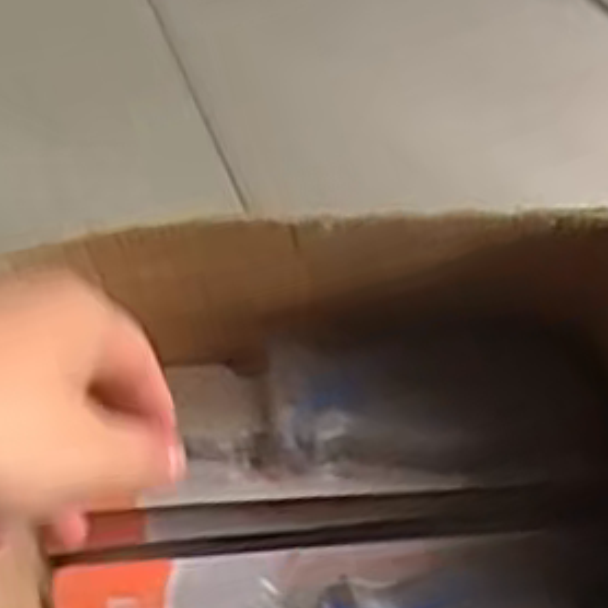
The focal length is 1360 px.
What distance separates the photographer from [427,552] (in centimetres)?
55.0

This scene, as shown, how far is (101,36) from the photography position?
2.688ft

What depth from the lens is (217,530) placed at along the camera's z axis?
57.1cm

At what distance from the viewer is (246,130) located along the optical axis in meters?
0.79

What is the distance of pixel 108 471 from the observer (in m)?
0.33

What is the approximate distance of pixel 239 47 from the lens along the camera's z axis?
80.5 cm

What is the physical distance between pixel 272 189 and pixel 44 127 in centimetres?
14.0

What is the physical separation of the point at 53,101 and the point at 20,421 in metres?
0.52

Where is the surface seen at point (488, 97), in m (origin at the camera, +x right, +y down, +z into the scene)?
(0.106, -0.118, 0.801)

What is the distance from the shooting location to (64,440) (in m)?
0.32

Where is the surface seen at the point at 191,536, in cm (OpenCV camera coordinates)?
(-4.8, 9.9, 57.2)

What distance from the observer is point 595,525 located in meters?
0.54

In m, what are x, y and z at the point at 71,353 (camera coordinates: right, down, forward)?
(-0.057, 0.012, 0.332)

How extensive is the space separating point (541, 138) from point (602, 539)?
31.4cm

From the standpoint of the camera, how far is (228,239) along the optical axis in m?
0.52
